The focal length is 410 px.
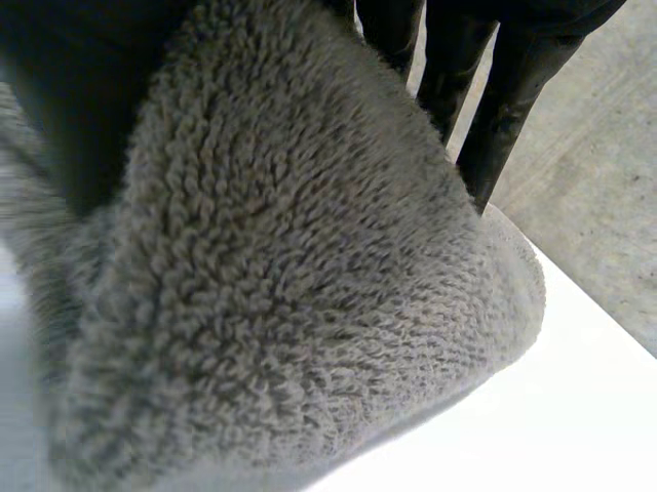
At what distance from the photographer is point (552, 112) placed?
59.4 centimetres

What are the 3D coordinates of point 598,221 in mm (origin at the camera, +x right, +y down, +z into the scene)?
(384, -29, 562)

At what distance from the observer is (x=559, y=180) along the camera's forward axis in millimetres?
591

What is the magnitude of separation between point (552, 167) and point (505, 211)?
0.300 feet

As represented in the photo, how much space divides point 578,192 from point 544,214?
0.05 m

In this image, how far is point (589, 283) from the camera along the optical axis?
0.57 meters

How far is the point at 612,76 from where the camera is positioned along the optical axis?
550 millimetres

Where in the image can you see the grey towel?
(288, 268)

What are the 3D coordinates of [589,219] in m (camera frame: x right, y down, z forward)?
(0.376, -0.032, 0.569)

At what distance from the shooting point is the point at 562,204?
59.0cm

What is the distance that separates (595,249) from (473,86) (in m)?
0.31

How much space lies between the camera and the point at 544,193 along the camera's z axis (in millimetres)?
604

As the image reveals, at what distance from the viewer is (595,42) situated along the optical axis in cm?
56.1

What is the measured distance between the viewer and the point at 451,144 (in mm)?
689
